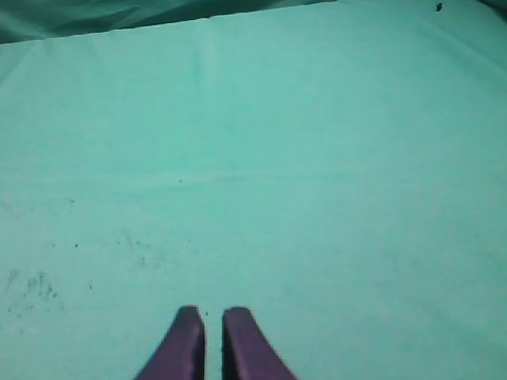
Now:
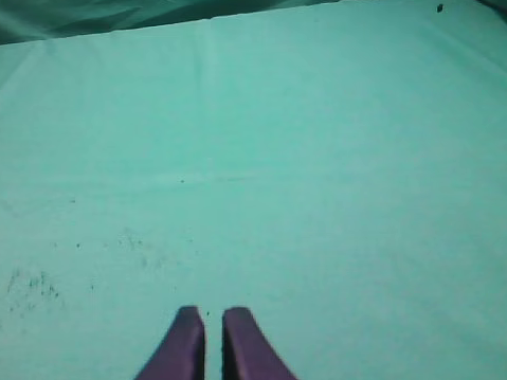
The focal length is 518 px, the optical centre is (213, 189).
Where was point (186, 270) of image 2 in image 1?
[185, 270]
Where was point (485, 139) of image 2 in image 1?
[484, 138]
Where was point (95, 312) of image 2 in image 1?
[94, 313]
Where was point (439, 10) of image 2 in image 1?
[439, 9]
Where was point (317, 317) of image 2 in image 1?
[315, 317]
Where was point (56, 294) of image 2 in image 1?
[54, 295]
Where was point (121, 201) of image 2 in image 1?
[119, 201]
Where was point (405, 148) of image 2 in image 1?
[405, 148]
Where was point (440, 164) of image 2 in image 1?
[440, 164]
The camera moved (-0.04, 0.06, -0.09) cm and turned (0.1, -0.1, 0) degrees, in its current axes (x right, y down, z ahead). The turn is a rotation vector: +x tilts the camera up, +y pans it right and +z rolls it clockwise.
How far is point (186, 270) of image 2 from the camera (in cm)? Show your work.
Same point in image 1: (185, 270)
Lens distortion: small
Without the rotation = (185, 270) rotated by (-0.1, 0.1, 0) degrees = (186, 271)
Shift in y = 271 − 270 = 1 px, too small to triangulate
Depth by eye ≈ 32.6 cm
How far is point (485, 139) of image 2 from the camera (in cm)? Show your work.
Same point in image 1: (484, 138)
Lens distortion: small
Without the rotation = (484, 138) rotated by (-0.1, 0.1, 0) degrees = (485, 139)
Shift in x = 485 − 485 = 0 px, too small to triangulate
Depth by eye ≈ 38.6 cm
